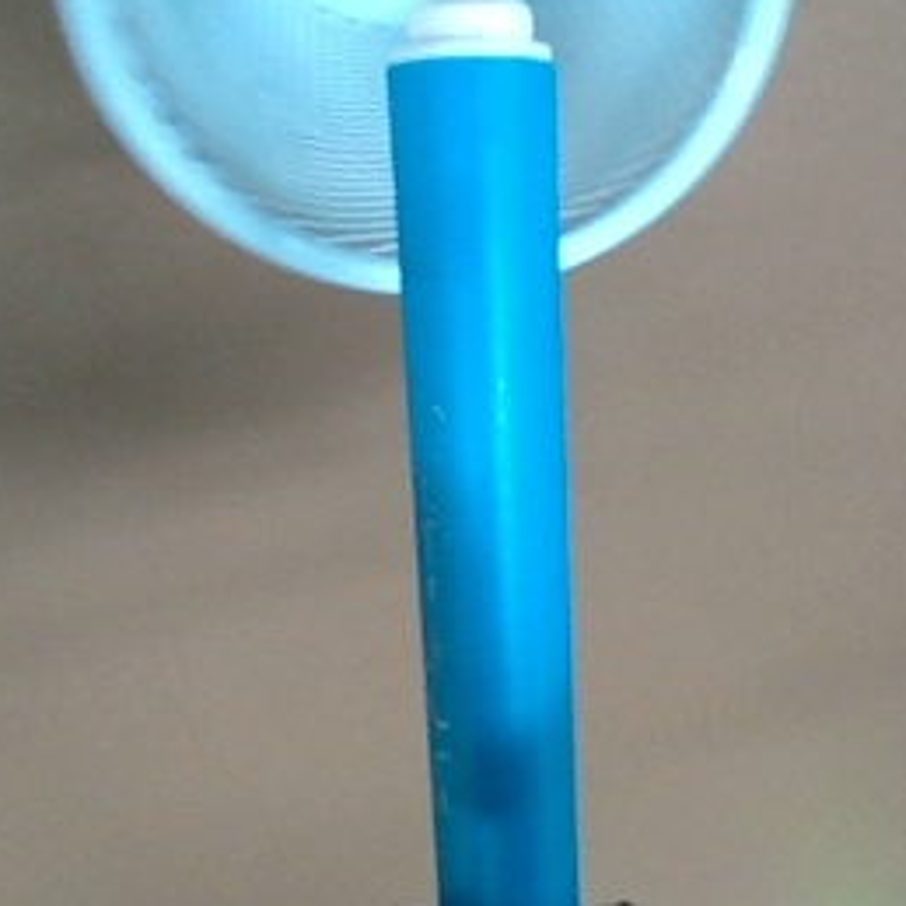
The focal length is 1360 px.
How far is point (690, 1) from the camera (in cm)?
19.9
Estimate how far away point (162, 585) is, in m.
0.344
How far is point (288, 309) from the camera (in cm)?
30.2
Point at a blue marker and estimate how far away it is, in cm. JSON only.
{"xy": [473, 75], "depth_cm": 11.9}
